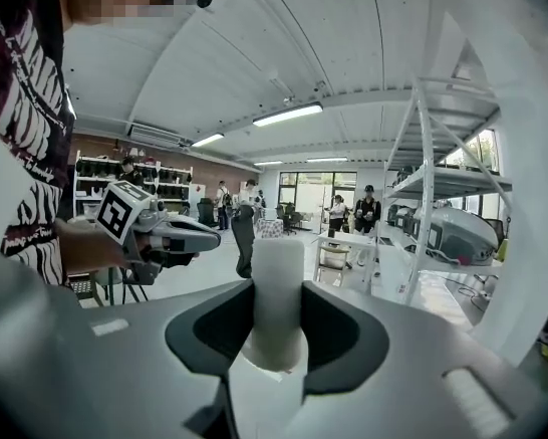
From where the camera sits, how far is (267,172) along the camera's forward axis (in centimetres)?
480.7

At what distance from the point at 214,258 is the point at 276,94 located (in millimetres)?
3167

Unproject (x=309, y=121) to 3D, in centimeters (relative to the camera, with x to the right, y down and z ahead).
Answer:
(71.3, -200.1, 267.1)

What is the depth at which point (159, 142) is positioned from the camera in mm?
3458

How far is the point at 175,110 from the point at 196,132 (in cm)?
114.5

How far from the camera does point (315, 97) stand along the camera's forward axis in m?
1.905

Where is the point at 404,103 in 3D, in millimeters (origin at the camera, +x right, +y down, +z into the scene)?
(1744, -1519, 1274)

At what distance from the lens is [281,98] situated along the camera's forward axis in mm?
2050

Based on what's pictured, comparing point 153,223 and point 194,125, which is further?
point 194,125

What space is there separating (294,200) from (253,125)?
2.713 m

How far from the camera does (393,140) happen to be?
273.8cm

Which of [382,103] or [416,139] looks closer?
[416,139]

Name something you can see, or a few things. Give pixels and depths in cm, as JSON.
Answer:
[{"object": "upright white cylinder", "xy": [276, 287], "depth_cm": 8.9}]

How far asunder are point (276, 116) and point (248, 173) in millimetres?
3646

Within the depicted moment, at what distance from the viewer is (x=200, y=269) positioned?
2436mm

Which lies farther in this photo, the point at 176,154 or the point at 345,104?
the point at 176,154

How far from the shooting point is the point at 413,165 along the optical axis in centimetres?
146.6

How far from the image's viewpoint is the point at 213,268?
8.324 feet
